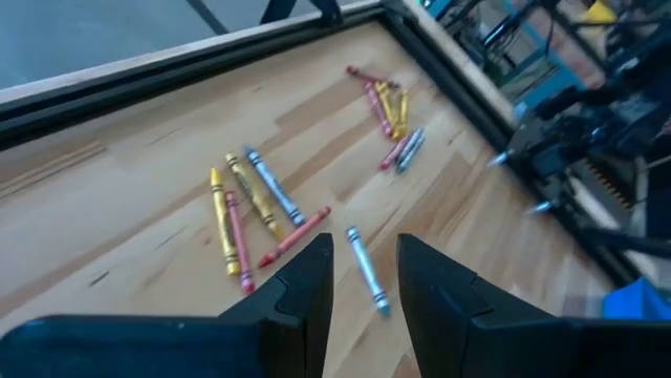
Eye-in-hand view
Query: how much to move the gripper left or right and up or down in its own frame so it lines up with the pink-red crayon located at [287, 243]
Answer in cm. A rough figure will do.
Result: 5 left, 9 down
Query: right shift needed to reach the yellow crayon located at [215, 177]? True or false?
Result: false
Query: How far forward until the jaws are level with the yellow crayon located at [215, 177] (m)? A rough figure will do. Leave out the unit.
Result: 0.18
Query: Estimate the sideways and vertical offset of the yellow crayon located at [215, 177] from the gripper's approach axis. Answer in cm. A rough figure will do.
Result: 11 left, 3 down
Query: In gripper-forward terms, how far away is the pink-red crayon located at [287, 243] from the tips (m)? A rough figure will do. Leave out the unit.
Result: 0.16
